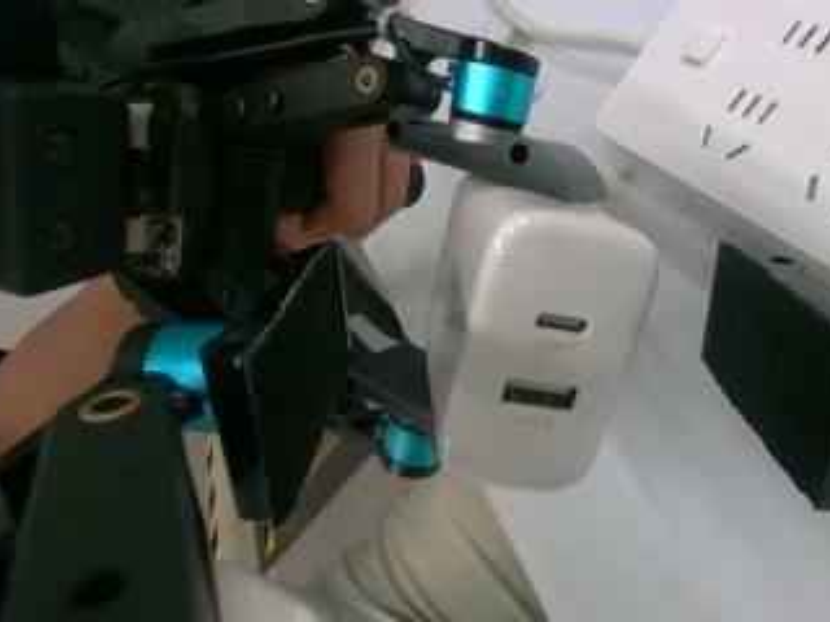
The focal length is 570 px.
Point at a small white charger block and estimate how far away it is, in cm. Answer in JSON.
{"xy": [548, 268], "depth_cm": 8.5}
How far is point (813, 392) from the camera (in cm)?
8.0
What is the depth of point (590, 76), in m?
0.284
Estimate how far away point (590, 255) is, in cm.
8.5
